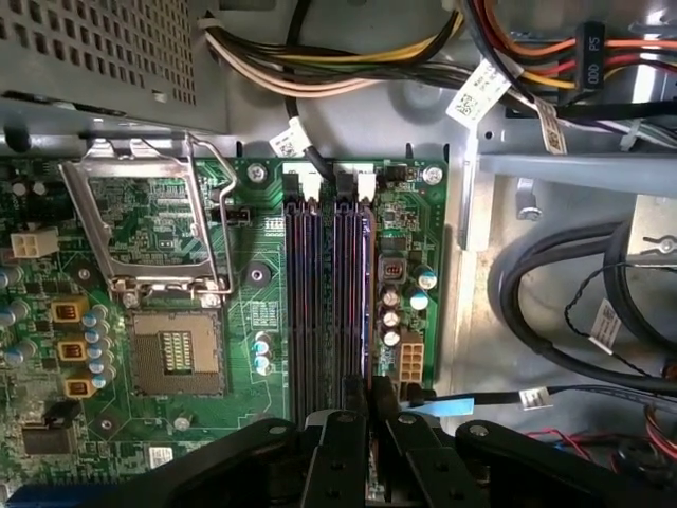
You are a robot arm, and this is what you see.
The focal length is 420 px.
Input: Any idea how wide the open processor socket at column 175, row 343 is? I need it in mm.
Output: about 40 mm
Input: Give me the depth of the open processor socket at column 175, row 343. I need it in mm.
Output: about 188 mm
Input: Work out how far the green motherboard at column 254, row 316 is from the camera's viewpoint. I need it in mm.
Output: about 187 mm
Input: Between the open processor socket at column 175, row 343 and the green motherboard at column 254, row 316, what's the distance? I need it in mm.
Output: about 38 mm
